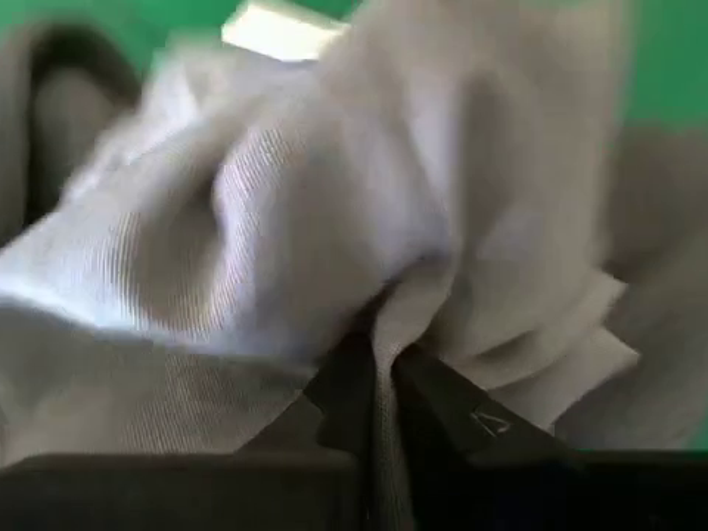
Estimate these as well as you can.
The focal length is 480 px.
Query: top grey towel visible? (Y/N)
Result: Y.
